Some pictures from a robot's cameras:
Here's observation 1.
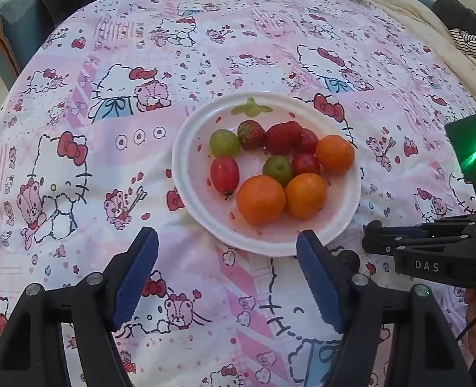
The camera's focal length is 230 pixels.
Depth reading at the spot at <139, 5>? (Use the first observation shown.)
41.7 cm
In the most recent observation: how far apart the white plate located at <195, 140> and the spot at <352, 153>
16.8 cm
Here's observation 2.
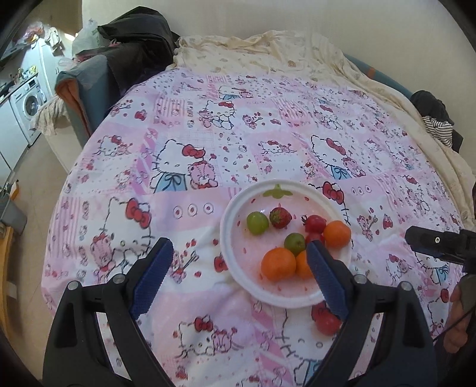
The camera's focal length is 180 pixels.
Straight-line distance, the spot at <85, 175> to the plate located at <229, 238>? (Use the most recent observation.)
26.2 cm
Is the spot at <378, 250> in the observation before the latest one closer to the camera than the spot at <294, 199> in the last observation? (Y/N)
Y
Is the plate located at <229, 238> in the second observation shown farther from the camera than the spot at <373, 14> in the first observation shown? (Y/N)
N
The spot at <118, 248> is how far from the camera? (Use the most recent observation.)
19.7 cm
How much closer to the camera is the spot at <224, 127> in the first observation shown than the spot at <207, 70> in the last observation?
43.9 cm
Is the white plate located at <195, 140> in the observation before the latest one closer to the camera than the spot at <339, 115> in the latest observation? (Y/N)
Y
